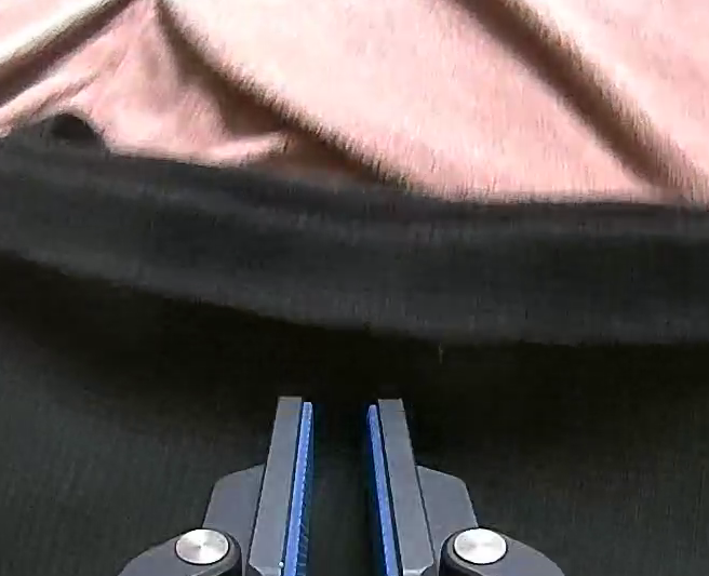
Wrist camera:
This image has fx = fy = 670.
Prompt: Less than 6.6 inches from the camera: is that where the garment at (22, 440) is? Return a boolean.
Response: true

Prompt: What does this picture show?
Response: It shows an open gripper with two jaws over black fabric, with creased pink fabric behind it.

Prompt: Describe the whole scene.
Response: A two-fingered gripper with dark grey jaws and blue inner pads reaches in from the bottom of the view. In front of it is black fabric with a thick fold or band running across the picture. Beyond that lies wrinkled pale pink fabric with several diagonal creases.

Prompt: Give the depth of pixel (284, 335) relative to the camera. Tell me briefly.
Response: 4.8 inches or so.

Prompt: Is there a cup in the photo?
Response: No, there is no cup in view.

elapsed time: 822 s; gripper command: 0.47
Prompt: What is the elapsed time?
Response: 822 s

